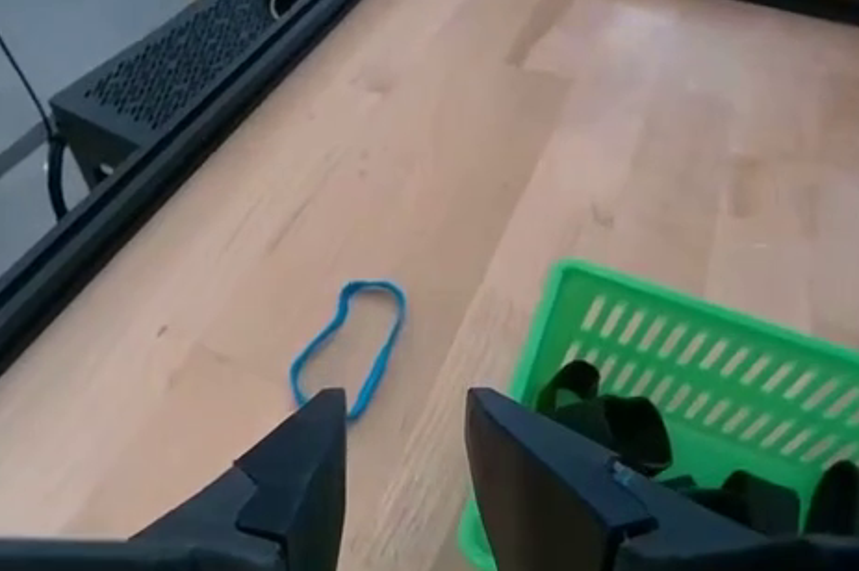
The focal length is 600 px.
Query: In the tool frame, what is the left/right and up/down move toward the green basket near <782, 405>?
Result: right 5.4 in, then down 1.7 in
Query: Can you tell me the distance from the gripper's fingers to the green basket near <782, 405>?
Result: 6.7 in
